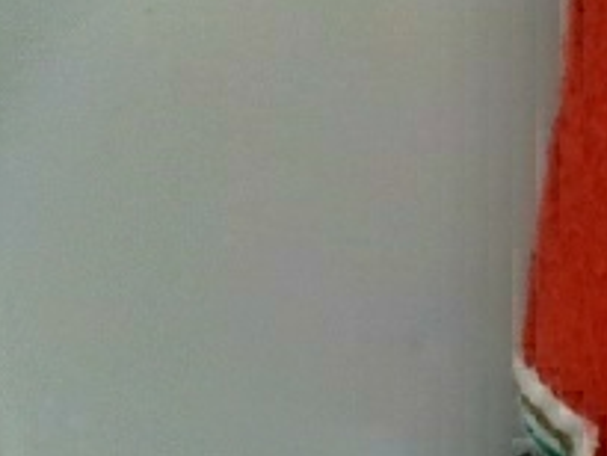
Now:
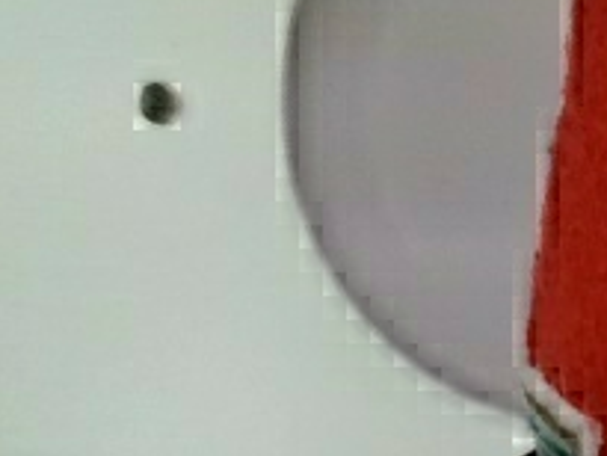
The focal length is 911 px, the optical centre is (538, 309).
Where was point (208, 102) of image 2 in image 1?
out of view
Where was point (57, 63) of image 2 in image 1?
out of view
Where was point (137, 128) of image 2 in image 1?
out of view
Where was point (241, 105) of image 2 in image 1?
out of view
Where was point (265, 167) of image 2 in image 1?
out of view
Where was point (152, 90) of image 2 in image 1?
out of view
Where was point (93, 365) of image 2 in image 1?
out of view
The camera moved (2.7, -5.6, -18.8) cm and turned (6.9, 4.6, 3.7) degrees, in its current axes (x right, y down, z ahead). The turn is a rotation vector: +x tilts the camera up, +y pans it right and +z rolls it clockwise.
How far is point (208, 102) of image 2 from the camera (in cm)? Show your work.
Match in image 1: out of view, so can't triangulate
Estimated depth ≈ 37.2 cm
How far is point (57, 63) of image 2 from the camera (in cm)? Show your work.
Match in image 1: out of view, so can't triangulate
Estimated depth ≈ 36.6 cm
